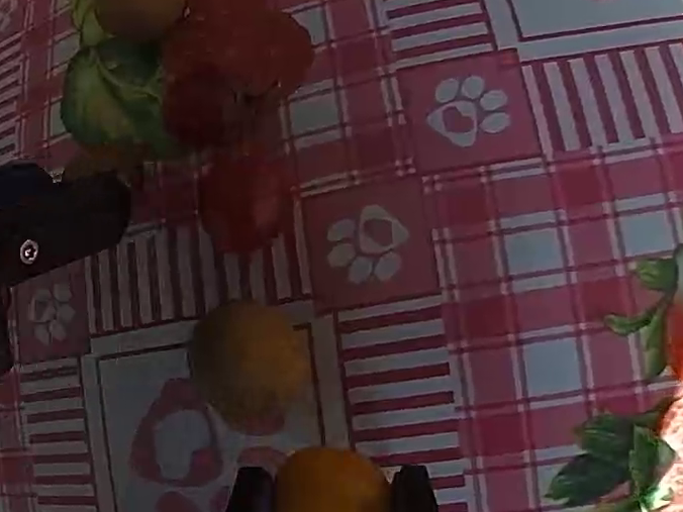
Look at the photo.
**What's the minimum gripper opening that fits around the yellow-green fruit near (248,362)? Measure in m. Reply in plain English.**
The real-world width of the yellow-green fruit near (248,362) is close to 0.027 m.

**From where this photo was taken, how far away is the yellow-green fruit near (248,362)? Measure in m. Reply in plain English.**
In camera coordinates, the yellow-green fruit near (248,362) has a depth of 0.129 m.

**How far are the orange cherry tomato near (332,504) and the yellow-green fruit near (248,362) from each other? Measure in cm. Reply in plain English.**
Measured in 3D, the distance from the orange cherry tomato near (332,504) to the yellow-green fruit near (248,362) is 3.6 cm.

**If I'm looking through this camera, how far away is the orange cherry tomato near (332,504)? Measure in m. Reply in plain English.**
Looking through the camera, the orange cherry tomato near (332,504) is about 0.110 m away.

